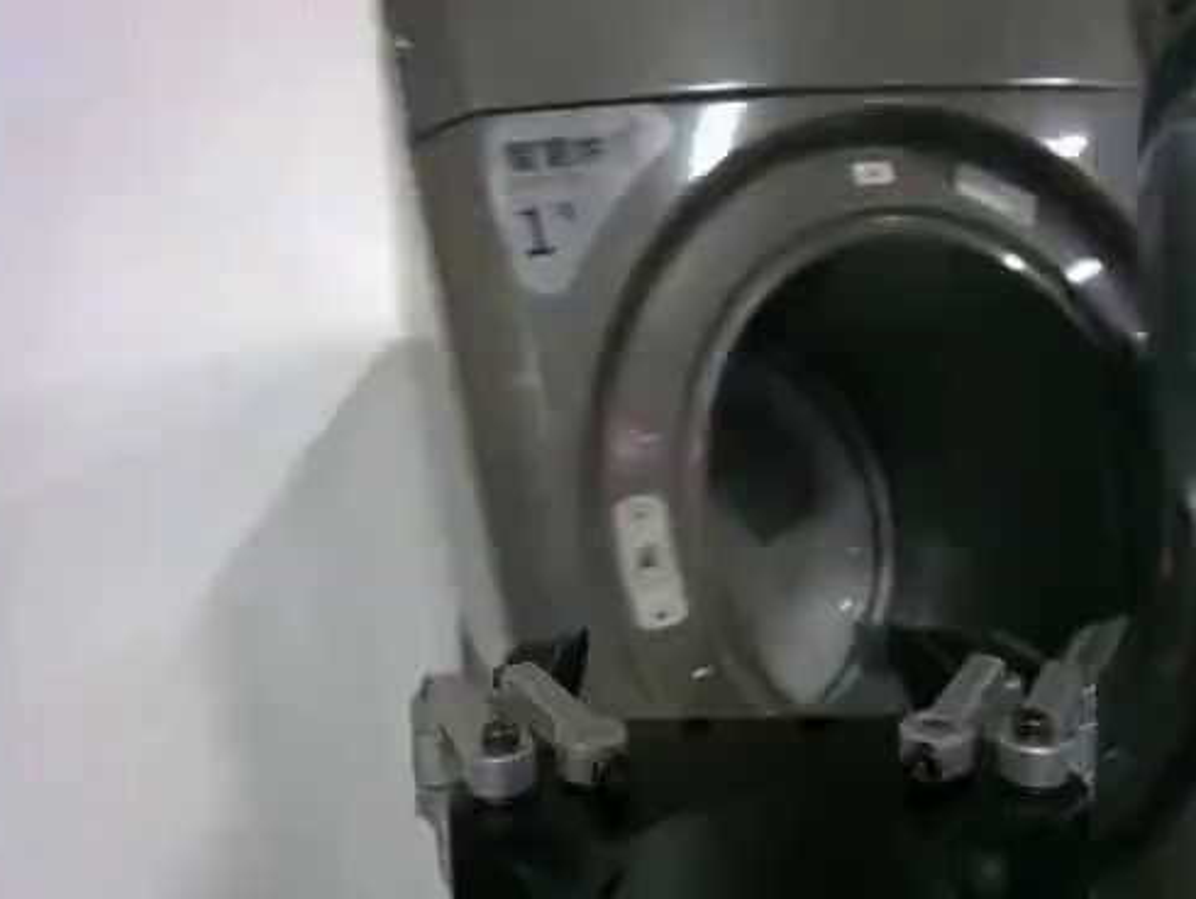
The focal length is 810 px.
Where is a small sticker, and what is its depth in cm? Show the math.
Location: (645, 548)
Edges: (635, 497), (662, 629)
Apparent size = √((662 − 635)² + (629 − 497)²) = 135 px
Real size ≈ 8.4 cm
Depth = focal length × real size ÷ apparent size = 810 × 8.4 ÷ 135 = 50.4 cm
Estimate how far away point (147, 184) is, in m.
1.159
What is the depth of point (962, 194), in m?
0.602
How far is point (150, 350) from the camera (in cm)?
113.2
